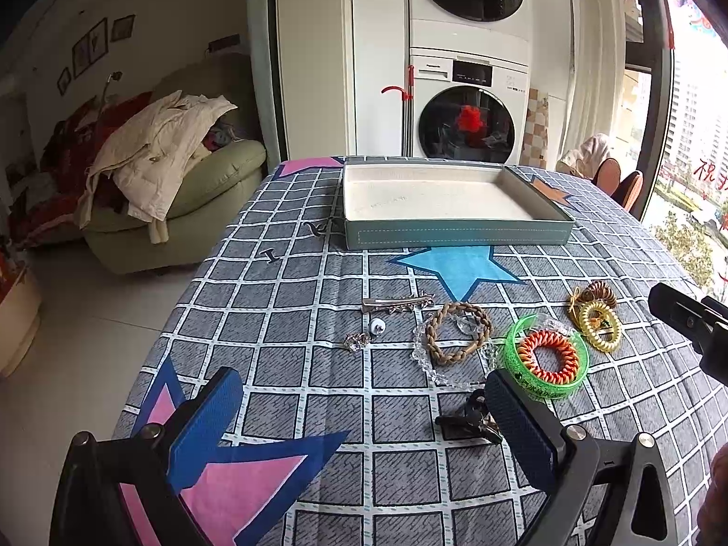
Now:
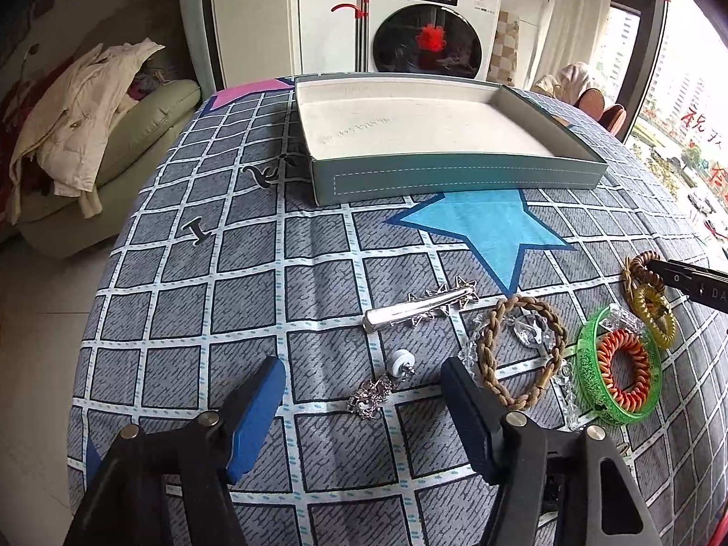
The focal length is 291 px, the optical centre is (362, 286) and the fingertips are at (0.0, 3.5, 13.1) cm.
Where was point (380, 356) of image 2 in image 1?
[368, 325]
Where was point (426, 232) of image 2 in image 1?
[412, 268]
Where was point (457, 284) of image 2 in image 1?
[422, 295]
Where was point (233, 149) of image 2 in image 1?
[297, 209]
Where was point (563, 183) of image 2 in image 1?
[532, 240]
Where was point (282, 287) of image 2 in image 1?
[320, 288]
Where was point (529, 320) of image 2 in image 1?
[469, 319]
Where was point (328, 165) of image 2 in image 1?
[355, 224]
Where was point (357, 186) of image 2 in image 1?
[373, 239]
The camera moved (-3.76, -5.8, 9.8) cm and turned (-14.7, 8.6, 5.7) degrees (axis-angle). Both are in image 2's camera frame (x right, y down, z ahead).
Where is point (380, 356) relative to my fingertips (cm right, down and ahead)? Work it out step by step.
Match in image 1: (368, 325)
Lens distortion: small
With the camera's turn undone = (368, 325) rotated by (14.7, -8.6, -5.7) degrees = (324, 251)
Shift in y = 251 - 356 = -105 px
Pixels from centre = 251 - 286 = -35 px
Depth = (focal length · move down - pixels from centre · move ahead) / shift = (291 · (-5.8) - (-35) · 9.8) / (-105) = (-1687.8 - (-343)) / (-105) = -1344.8 / (-105) = 12.8 cm
Right of the camera = (x - centre x) · depth / focal length = (380 - 362) · 12.8 / 291 = 0.8 cm
Down from the camera = (y - centre y) · depth / focal length = (356 - 286) · 12.8 / 291 = 3.1 cm
Offset = (right, down, depth) - fingertips = (0.8, 3.1, 12.8) - (0.0, 3.5, 13.1) = (0.8, -0.4, -0.3) cm
Between the fingers? yes
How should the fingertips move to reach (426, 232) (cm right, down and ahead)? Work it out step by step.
Match in image 1: (412, 268)
Lens distortion: small
With the camera's turn undone = (412, 268) rotated by (14.7, -8.6, -5.7) degrees = (363, 188)
Shift in x = 363 - 426 = -63 px
Pixels from centre = 363 - 362 = 1 px
Depth = (focal length · move right - pixels from centre · move ahead) / shift = (291 · (-3.76) - 1 · 9.8) / (-63) = (-1094.16 - 9.8) / (-63) = -1103.96 / (-63) = 17.5 cm
Right of the camera ≈ 4.0 cm
Down from the camera ≈ -3.3 cm
Offset = (right, down, depth) - fingertips = (4.0, -3.3, 17.5) - (0.0, 3.5, 13.1) = (4.0, -6.8, 4.4) cm
Between the fingers? no
